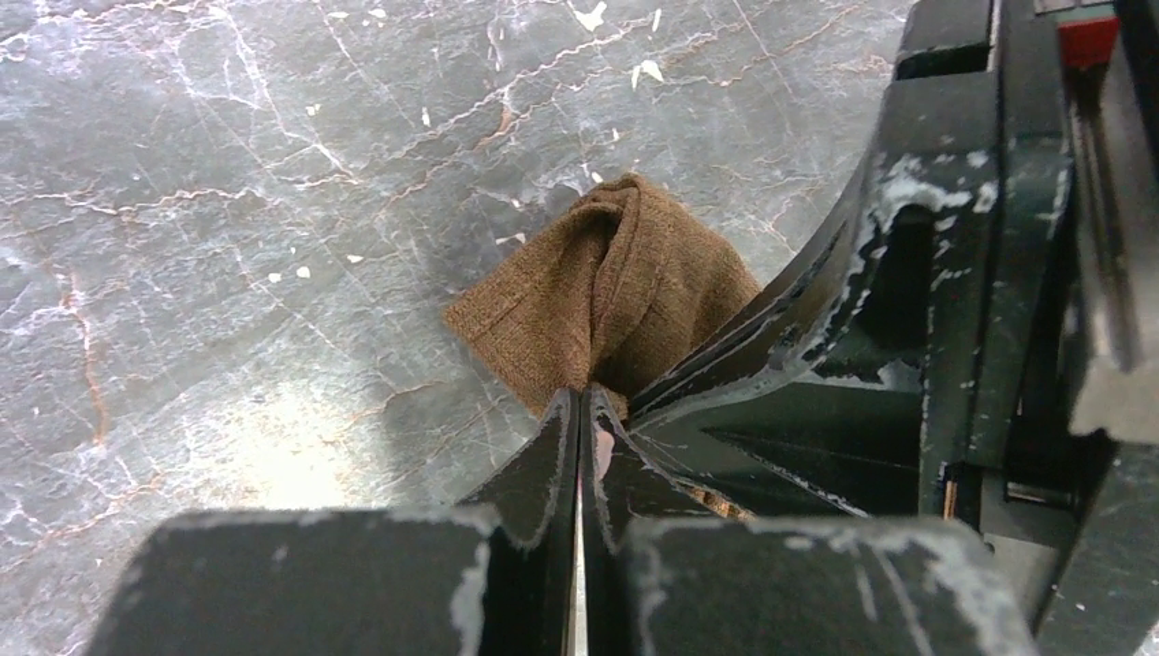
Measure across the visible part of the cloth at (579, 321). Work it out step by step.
Real span ≈ 6.7 cm
Opposite edges: (510, 388), (690, 216)
Span in pixels = √((690 - 510)² + (388 - 216)²) = 249 px
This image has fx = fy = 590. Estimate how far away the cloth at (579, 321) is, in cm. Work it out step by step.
Distance from the camera = focal length × real span / span in pixels = 590 × 6.7 / 249 = 15.9 cm
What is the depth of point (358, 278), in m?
0.163
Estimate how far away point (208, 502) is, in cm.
15.0
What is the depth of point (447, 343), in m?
0.170
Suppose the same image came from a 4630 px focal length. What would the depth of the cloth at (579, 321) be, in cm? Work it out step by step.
Distance from the camera = focal length × real span / span in pixels = 4630 × 6.7 / 249 = 124.6 cm
